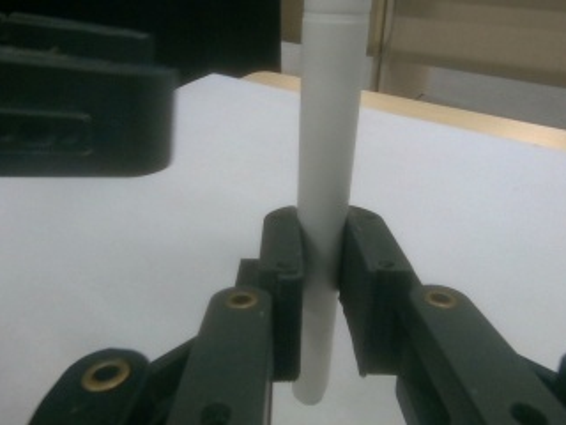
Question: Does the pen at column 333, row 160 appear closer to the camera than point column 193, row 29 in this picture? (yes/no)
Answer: yes

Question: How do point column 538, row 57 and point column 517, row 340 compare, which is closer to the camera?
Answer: Between point column 517, row 340 and point column 538, row 57, the nearer to the camera turns out to be point column 517, row 340.

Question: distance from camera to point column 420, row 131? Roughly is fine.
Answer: Relative to the camera, point column 420, row 131 sits at a depth of 369 mm.

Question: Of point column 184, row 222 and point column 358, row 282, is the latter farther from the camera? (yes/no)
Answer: no

